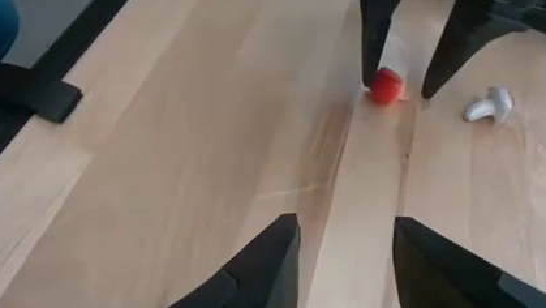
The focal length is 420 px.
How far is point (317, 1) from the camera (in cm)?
36.1
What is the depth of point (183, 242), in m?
0.227
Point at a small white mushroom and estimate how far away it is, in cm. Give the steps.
Position in the image: (495, 106)
Edges: (472, 105), (512, 105)
Size in pixels = 512 - 472 = 40 px
Actual size: about 2.9 cm
Distance = focal length * actual size / size in pixels = 420 * 2.9 / 40 = 30.4 cm
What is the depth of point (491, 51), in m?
0.386
